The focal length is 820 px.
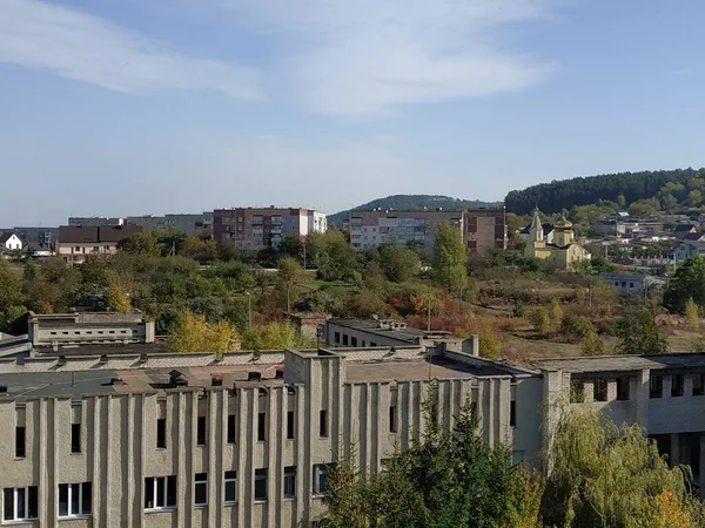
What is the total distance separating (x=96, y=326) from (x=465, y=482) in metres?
30.9

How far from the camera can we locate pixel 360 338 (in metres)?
41.6

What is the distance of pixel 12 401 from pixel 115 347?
66.0 ft

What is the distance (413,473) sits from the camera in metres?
18.0

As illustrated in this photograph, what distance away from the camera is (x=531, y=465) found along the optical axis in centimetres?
2427

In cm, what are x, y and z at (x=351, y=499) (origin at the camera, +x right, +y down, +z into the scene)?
(-1, 515, 1783)

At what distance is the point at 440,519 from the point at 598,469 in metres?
6.15

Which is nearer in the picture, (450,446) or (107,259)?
(450,446)

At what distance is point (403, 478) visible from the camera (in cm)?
1788

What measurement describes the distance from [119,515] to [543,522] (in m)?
10.5

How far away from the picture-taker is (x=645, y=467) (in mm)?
21594

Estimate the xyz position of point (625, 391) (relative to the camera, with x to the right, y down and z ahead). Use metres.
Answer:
(9.69, 4.52, 28.95)

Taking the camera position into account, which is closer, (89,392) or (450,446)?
(450,446)

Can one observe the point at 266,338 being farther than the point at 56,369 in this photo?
Yes

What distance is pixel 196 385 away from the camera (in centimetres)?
2411

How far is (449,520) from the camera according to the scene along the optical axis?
56.1 ft

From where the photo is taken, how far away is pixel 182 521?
67.4 ft

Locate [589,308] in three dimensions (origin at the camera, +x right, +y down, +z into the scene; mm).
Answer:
(22327, 4155, 76938)

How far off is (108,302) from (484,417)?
47.2 m

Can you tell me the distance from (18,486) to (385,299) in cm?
5565

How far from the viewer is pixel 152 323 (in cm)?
4541

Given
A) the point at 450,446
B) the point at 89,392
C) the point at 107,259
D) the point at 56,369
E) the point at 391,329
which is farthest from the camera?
the point at 107,259

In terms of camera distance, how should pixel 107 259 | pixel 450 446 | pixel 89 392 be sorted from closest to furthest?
1. pixel 450 446
2. pixel 89 392
3. pixel 107 259
